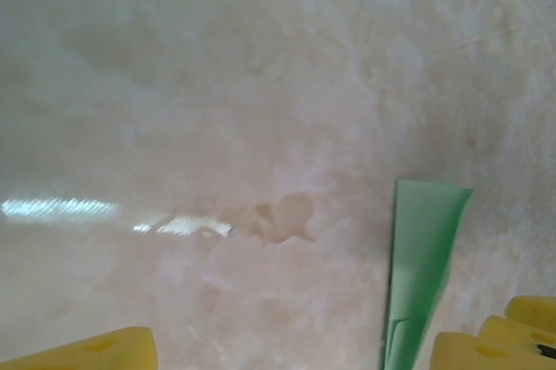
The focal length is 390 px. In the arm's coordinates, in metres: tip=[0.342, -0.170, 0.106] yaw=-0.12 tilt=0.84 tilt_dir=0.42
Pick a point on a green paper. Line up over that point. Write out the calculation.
Green paper: pixel (428, 209)
Going straight down, the gripper lands at: (142, 279)
Offset right in the image ≈ 0.218 m
Offset up in the image ≈ 0.020 m
Image right, in the arm's axes = (cos(yaw), sin(yaw)) = (cos(-0.12), sin(-0.12)) = (0.993, -0.120)
Image up, in the arm's axes = (-sin(yaw), cos(yaw)) = (0.120, 0.993)
Move = offset right × image right + offset up × image up = 0.218 × (0.993, -0.120) + 0.020 × (0.120, 0.993) = (0.219, -0.006) m
New position = tip + move = (0.342, -0.170) + (0.219, -0.006) = (0.561, -0.176) m
Length of the move = √(0.219² + (-0.006)²) = 0.219 m
Lined up already (within 0.02 m)? 0.219 ≥ 0.02, so no
